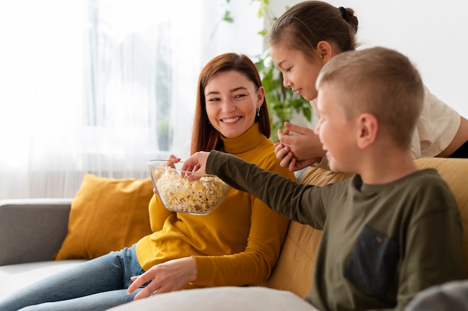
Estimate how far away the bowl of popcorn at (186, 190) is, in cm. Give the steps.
Edges: (147, 162), (226, 196)
True size ≈ 23.7 cm
Size in pixels = sqrt((226 - 147)^2 + (196 - 162)^2) = 86 px
Focal length ≈ 570 px
Depth = focal length * true size / size in pixels = 570 * 23.7 / 86 = 157.1 cm
